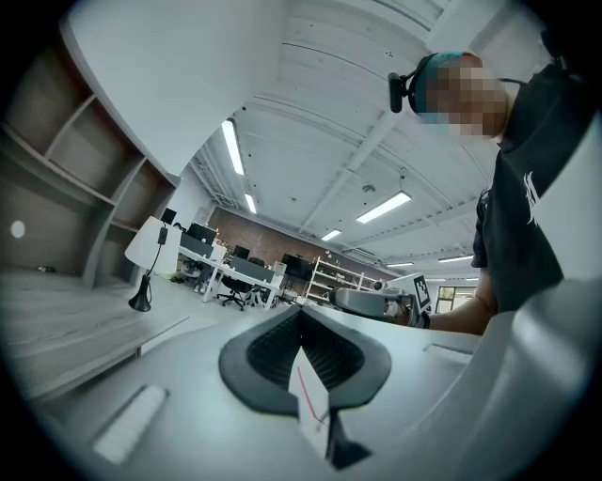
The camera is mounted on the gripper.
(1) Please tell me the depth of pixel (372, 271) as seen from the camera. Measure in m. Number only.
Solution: 5.045
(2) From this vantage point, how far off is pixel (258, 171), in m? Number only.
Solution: 2.909
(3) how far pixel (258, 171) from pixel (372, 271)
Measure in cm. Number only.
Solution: 508.5
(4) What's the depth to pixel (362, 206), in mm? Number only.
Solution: 2867
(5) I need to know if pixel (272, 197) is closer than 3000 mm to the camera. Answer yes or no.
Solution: no
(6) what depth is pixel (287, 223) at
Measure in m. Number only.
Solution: 4.753
